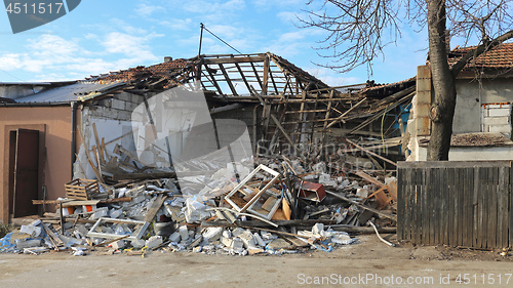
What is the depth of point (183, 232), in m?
8.188
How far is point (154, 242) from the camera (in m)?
7.965
